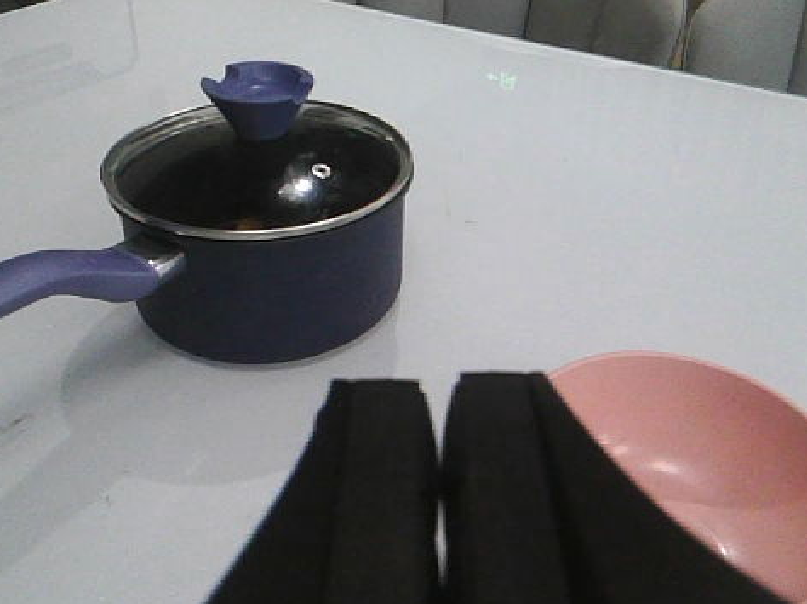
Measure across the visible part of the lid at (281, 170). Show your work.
Real size: about 16.7 cm
Edges: (103, 177), (411, 166)
Apparent size = sqrt((411 - 103)^2 + (177 - 166)^2) = 308 px
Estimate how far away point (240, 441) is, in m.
0.41
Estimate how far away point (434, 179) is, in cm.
65.3
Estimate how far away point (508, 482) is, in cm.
8.8
